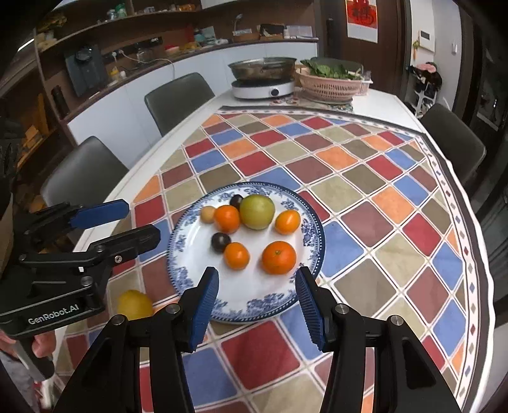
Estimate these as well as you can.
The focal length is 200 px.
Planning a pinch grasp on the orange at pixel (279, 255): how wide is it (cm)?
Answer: Something like 4.0 cm.
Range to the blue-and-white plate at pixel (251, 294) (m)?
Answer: Depth: 0.218 m.
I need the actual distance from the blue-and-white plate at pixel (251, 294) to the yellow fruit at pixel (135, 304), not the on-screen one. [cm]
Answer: My estimate is 14.3 cm.
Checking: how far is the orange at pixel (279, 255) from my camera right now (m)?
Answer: 0.214 m, roughly.
